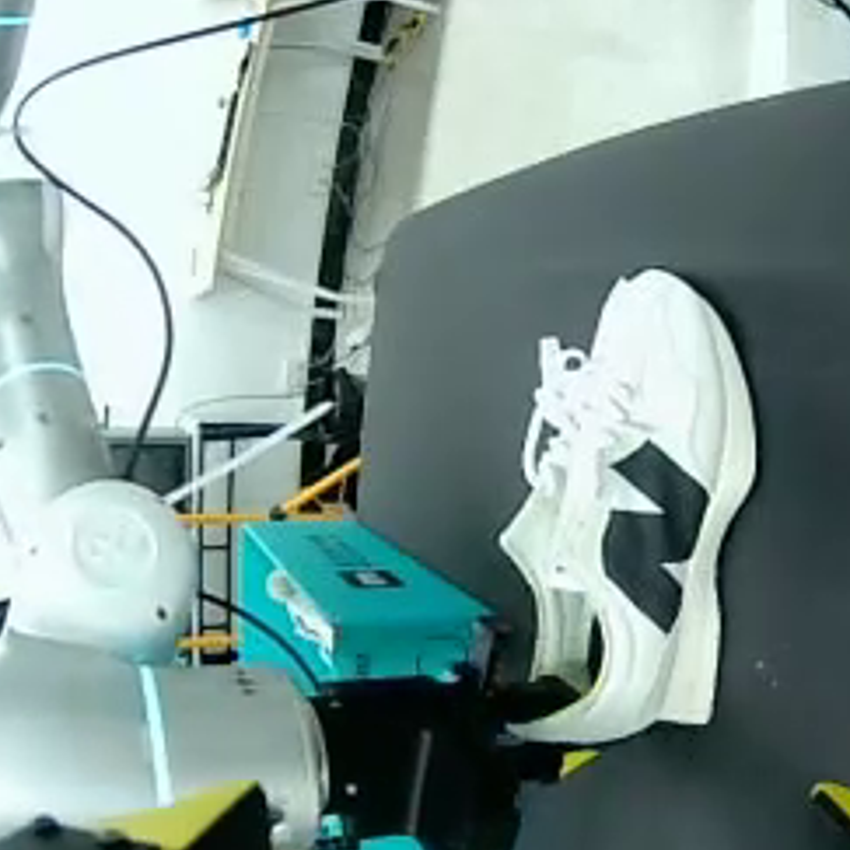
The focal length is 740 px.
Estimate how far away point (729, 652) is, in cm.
43.9
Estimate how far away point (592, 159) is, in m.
0.538
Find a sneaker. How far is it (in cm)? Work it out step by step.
Position in the image: (634, 505)
Edges: (584, 745), (668, 274)
Apparent size = √((668 - 584)² + (745 - 274)²) = 478 px
True size ≈ 28.6 cm
Depth = focal length · true size / apparent size = 740 · 28.6 / 478 = 44.3 cm
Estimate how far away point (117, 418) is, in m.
2.872
